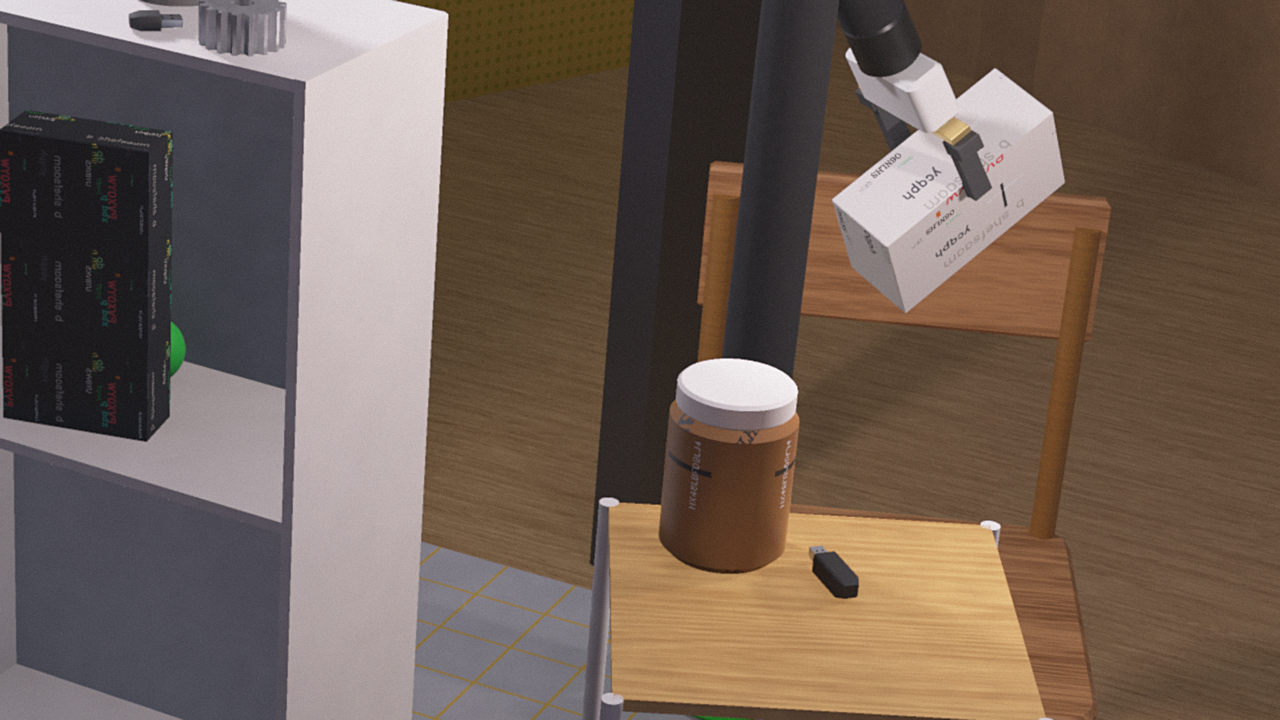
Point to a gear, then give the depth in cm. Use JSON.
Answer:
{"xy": [242, 26], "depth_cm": 152.0}

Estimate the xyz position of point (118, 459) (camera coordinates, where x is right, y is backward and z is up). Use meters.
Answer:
(-0.310, -1.660, -0.059)

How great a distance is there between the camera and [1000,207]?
2164mm

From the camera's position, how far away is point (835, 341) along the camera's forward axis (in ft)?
15.39

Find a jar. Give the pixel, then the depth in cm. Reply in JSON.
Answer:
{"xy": [729, 466], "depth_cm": 151.0}

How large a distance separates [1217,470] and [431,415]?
1222 mm

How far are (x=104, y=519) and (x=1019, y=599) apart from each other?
1304mm

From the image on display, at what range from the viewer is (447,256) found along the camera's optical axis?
193.04 inches

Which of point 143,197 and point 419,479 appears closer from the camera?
point 143,197

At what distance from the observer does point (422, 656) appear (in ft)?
6.62

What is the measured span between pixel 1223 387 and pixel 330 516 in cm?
321.3

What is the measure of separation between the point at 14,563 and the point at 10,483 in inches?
2.47

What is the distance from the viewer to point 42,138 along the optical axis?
5.311 ft

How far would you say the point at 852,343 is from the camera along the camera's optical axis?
468.8cm

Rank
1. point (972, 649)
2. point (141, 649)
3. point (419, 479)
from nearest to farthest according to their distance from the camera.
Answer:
point (972, 649)
point (419, 479)
point (141, 649)

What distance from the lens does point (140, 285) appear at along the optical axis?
1.64 m

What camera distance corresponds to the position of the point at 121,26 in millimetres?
1555

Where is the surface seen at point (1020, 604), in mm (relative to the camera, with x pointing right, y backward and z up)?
(397, -2913, -255)

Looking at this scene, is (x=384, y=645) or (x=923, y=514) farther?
(x=923, y=514)
